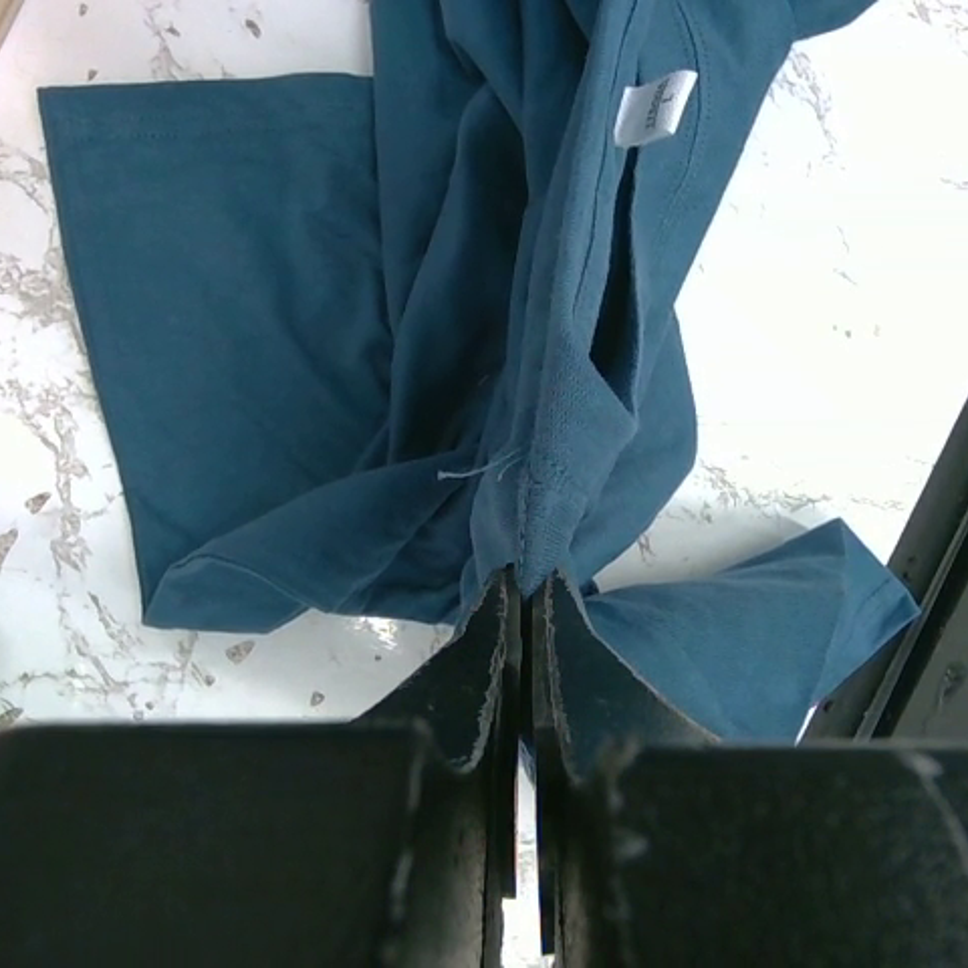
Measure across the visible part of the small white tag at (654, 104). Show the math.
True span ≈ 1.5 cm
Opposite edges: (648, 85), (665, 136)
Apparent span = sqrt((665 - 648)^2 + (136 - 85)^2) = 54 px
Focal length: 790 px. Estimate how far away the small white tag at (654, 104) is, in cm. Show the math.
Distance from the camera = focal length * true span / apparent span = 790 * 1.5 / 54 = 21.9 cm
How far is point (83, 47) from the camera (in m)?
0.282
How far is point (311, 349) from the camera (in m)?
0.291
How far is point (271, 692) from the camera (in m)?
0.297
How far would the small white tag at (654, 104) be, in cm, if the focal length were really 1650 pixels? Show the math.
Distance from the camera = focal length * true span / apparent span = 1650 * 1.5 / 54 = 45.8 cm
